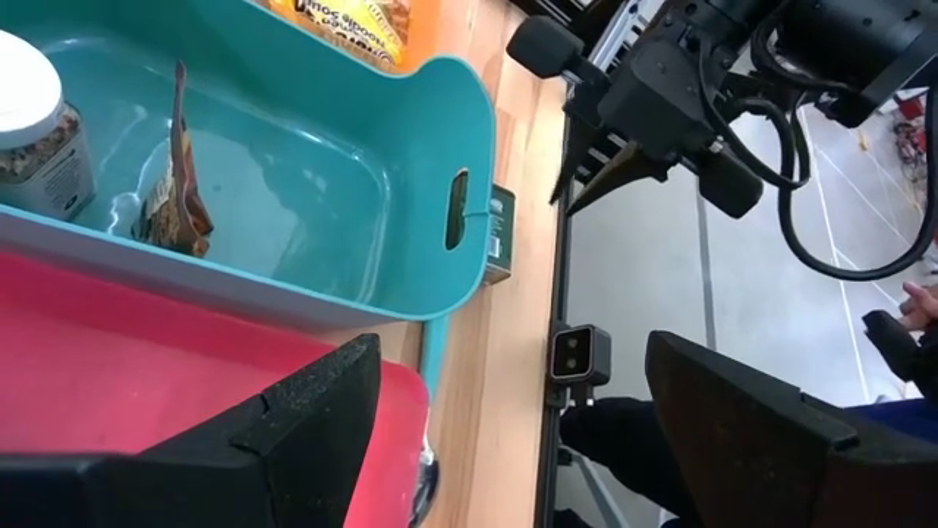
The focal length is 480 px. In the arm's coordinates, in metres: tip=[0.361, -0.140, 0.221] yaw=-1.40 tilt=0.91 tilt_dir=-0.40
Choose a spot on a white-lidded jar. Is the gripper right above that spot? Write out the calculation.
White-lidded jar: pixel (47, 176)
Spot straight below the gripper: (272, 417)
Error right in the picture ≈ -0.122 m
Error up in the picture ≈ 0.089 m
Picture right, in the arm's axes = (cos(yaw), sin(yaw)) = (cos(-1.40), sin(-1.40)) = (0.170, -0.985)
Picture up, in the arm's axes = (-sin(yaw), cos(yaw)) = (0.985, 0.170)
Move = error right × picture right + error up × picture up = -0.122 × (0.170, -0.985) + 0.089 × (0.985, 0.170) = (0.067, 0.135) m
New position = tip + move = (0.361, -0.140) + (0.067, 0.135) = (0.428, -0.005) m
Length of the move = √(0.067² + 0.135²) = 0.151 m
Lined up (within 0.02 m)? 0.151 ≥ 0.02, so no
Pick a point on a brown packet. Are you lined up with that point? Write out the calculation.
Brown packet: pixel (173, 226)
Spot straight below the gripper: (272, 417)
Error right in the picture ≈ -0.073 m
Error up in the picture ≈ 0.091 m
Picture right, in the arm's axes = (cos(yaw), sin(yaw)) = (cos(-1.40), sin(-1.40)) = (0.170, -0.985)
Picture up, in the arm's axes = (-sin(yaw), cos(yaw)) = (0.985, 0.170)
Move = error right × picture right + error up × picture up = -0.073 × (0.170, -0.985) + 0.091 × (0.985, 0.170) = (0.077, 0.087) m
New position = tip + move = (0.361, -0.140) + (0.077, 0.087) = (0.438, -0.053) m
Length of the move = √(0.077² + 0.087²) = 0.116 m
Lined up (within 0.02 m)? 0.116 ≥ 0.02, so no
